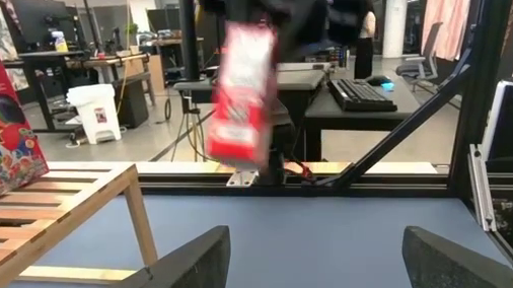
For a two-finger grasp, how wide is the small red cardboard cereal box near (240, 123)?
About 5.1 centimeters
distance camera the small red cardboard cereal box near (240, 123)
About 29.5 centimeters
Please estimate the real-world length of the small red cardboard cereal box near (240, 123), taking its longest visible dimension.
About 12.9 centimeters
